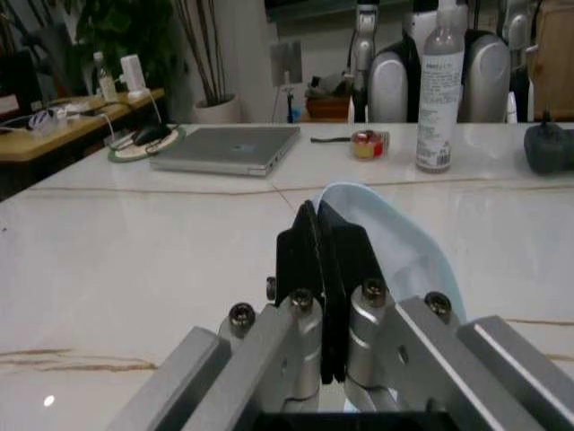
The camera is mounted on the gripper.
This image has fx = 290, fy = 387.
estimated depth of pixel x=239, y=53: 257.7 centimetres
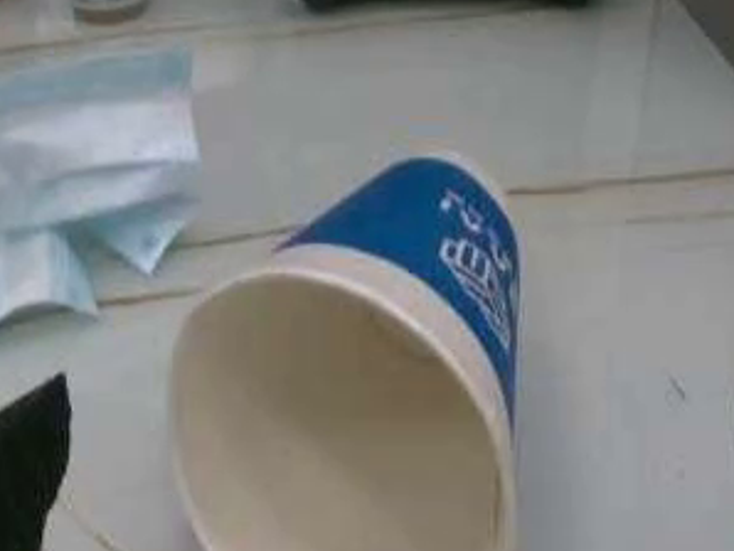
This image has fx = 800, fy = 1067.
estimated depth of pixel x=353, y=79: 49.2 centimetres
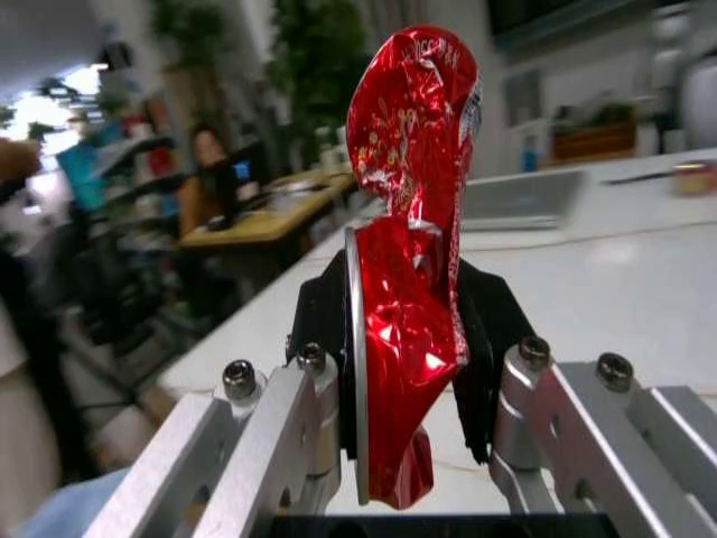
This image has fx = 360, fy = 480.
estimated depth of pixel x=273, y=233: 160.4 centimetres
